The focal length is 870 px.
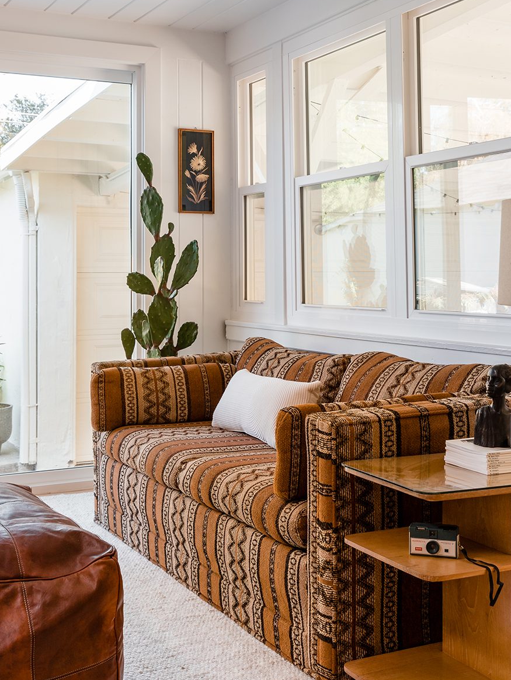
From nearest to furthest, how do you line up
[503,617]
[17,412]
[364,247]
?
[503,617] < [364,247] < [17,412]

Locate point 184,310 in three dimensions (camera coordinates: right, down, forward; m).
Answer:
(-0.39, -0.16, 4.80)

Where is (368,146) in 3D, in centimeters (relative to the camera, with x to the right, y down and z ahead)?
(49, -84, 376)

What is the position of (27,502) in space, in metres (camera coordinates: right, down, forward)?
(-0.57, 0.41, 2.20)

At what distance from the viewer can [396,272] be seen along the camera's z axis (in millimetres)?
3546

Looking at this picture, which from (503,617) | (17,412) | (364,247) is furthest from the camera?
(17,412)

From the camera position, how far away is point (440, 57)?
3346mm

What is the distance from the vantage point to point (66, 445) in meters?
4.67

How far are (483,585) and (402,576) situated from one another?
237 mm

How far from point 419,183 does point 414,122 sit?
9.9 inches

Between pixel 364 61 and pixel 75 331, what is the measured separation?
2.05m

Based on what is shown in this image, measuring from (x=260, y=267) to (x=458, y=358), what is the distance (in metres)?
1.76

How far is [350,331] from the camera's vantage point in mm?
3853

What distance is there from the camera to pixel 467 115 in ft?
10.5

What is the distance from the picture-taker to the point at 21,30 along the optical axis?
4.42 m

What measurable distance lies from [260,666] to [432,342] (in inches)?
56.2

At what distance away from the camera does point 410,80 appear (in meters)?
3.48

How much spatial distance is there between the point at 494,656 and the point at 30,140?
3503 mm

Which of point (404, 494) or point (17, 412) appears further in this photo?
point (17, 412)

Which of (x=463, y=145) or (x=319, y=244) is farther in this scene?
(x=319, y=244)

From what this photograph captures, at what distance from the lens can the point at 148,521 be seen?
3319 millimetres

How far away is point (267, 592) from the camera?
249 cm
